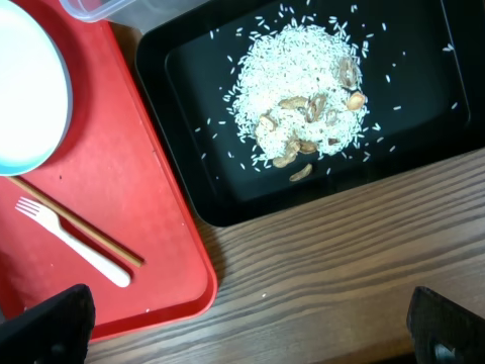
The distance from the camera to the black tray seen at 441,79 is 28.2 cm.
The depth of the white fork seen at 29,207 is 38.5 cm.
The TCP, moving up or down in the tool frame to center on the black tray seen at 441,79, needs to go 3.4 cm up.
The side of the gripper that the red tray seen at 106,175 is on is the left.
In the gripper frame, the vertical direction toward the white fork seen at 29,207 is down.
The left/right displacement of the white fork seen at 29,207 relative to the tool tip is 26.3 cm to the left.
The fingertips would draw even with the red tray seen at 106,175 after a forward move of 25.8 cm.
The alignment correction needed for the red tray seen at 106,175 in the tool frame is 16.1 cm to the left and 7.3 cm down.
